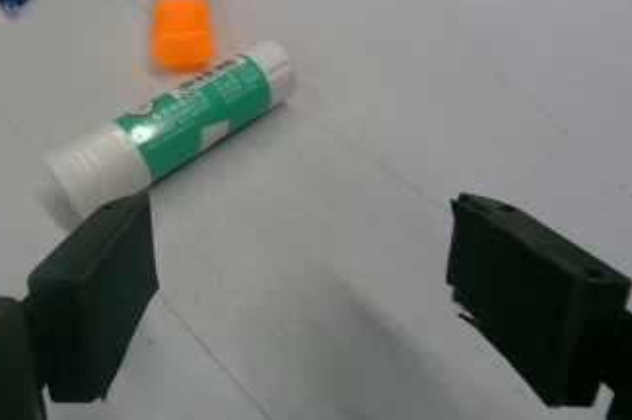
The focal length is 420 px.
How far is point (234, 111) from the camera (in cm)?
15.6
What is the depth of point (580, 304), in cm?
6.3
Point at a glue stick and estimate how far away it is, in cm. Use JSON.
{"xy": [107, 164], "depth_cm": 13.7}
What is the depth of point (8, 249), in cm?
14.2
